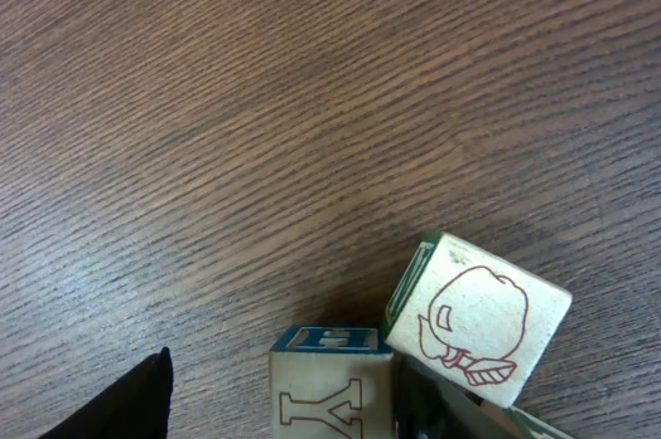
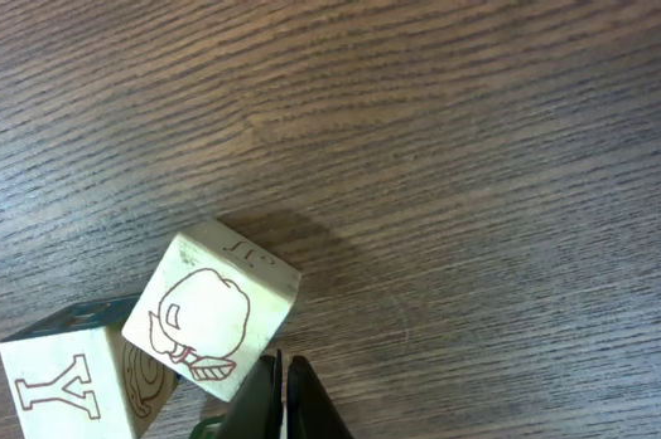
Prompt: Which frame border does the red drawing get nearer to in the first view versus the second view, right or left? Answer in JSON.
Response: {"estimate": "right"}

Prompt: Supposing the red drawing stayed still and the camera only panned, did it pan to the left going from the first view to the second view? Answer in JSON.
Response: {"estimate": "no"}

